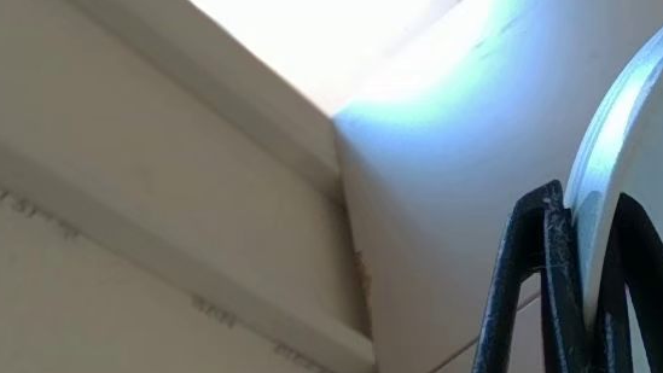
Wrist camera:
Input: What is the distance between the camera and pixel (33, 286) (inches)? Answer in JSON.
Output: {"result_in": 15.2}
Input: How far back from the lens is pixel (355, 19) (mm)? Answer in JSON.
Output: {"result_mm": 2345}
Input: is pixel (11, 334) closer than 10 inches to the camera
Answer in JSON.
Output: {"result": false}
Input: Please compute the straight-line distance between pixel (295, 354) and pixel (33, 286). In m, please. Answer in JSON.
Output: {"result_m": 0.172}
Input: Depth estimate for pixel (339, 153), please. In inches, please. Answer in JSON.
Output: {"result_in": 29.2}
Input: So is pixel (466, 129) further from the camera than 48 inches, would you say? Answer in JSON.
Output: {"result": false}
